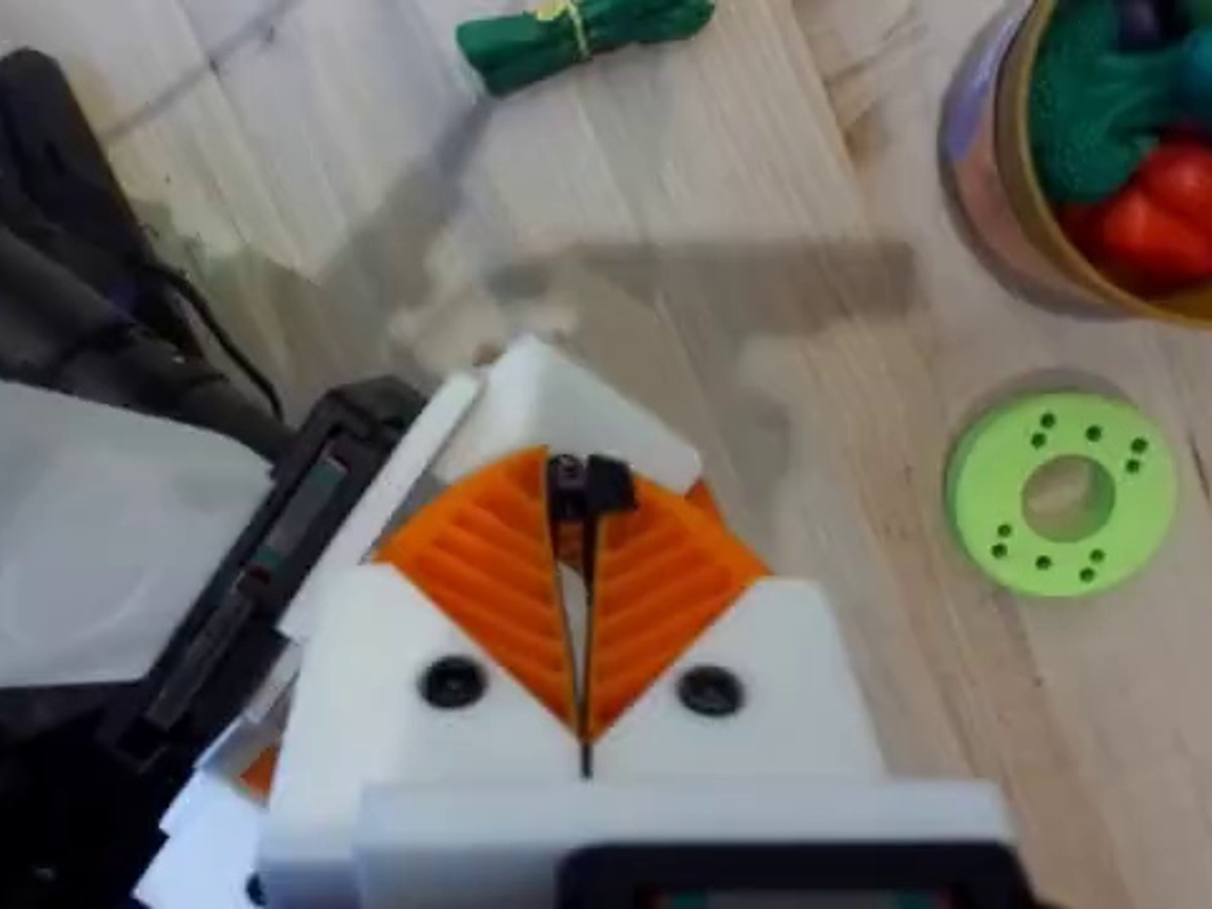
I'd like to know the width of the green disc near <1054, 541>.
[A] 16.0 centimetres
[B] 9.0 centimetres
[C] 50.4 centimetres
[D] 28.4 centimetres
[B]
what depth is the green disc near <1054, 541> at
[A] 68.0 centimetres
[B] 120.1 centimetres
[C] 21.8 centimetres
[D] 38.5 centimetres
[D]
